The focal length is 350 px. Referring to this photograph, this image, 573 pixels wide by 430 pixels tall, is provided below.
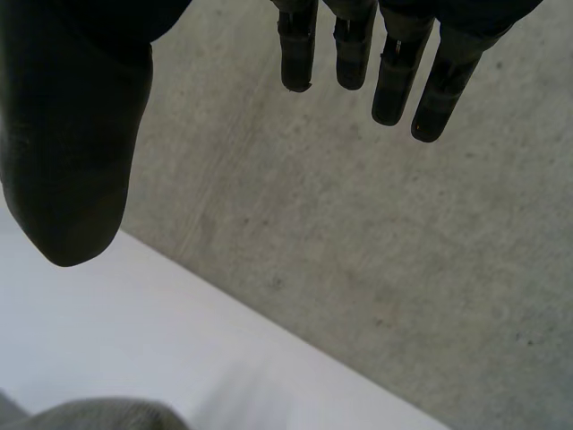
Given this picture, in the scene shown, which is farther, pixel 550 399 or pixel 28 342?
pixel 550 399

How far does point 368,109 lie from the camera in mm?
630

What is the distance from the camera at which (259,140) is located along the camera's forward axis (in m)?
0.679

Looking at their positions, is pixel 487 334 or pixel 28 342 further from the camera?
pixel 487 334

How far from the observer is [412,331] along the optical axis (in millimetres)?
645

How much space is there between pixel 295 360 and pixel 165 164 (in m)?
0.458

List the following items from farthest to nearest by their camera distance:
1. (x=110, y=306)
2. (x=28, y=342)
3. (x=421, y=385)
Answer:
(x=421, y=385) → (x=110, y=306) → (x=28, y=342)

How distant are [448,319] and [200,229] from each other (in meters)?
0.501

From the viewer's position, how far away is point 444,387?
640 mm

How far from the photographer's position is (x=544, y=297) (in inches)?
23.38

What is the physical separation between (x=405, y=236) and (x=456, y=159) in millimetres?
159

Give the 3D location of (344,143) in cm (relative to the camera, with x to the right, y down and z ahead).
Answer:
(11.1, -12.4, 64.4)

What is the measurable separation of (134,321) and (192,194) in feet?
0.944

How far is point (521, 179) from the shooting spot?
23.05 inches

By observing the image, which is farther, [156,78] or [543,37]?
[156,78]

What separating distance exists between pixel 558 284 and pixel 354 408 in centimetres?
39.8

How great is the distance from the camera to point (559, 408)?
602 mm

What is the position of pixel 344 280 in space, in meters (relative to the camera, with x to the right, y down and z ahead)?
(0.115, 0.129, 0.664)

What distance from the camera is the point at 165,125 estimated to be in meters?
0.720

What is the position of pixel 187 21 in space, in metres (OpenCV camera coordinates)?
(-0.189, -0.376, 0.692)

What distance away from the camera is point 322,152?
2.145ft

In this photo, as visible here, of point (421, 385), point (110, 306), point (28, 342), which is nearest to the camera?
point (28, 342)

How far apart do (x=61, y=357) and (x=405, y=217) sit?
54.8 centimetres
